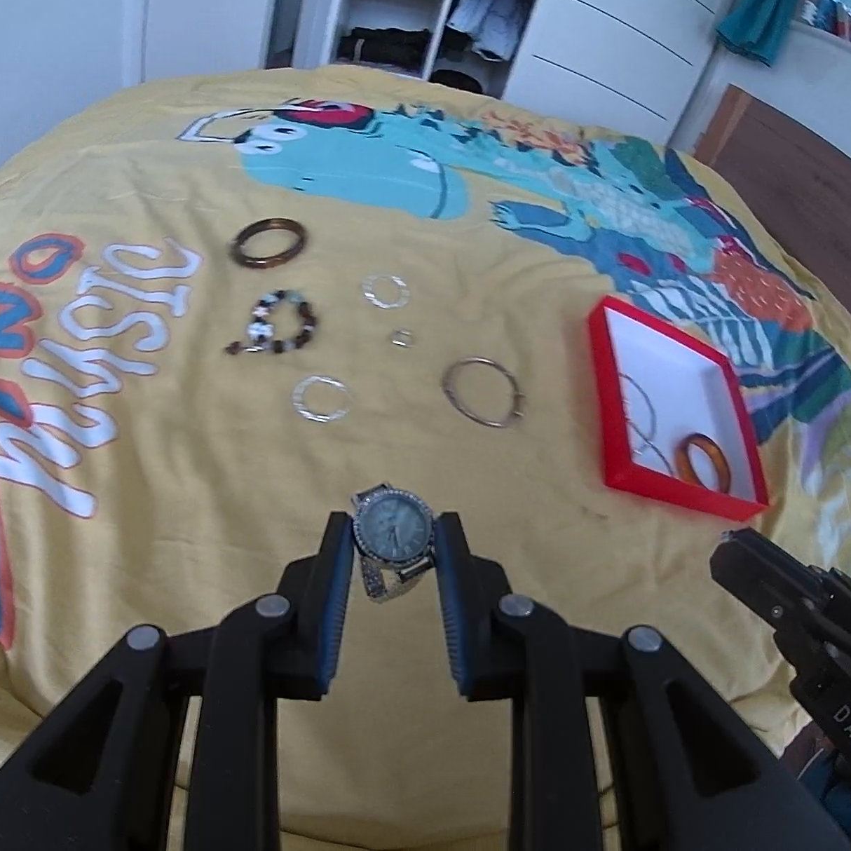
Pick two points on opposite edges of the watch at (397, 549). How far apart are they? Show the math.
True size: about 3.2 cm
Endpoints: (383, 483), (407, 591)
Apparent size = sqrt((407 - 383)^2 + (591 - 483)^2) = 111 px
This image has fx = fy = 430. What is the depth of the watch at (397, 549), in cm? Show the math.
Depth = focal length * true size / apparent size = 430 * 3.2 / 111 = 12.4 cm
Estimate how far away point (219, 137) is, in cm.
53.5
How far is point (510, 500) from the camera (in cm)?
28.5
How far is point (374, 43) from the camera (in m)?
1.175
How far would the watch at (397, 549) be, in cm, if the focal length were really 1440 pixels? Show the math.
Depth = focal length * true size / apparent size = 1440 * 3.2 / 111 = 41.5 cm
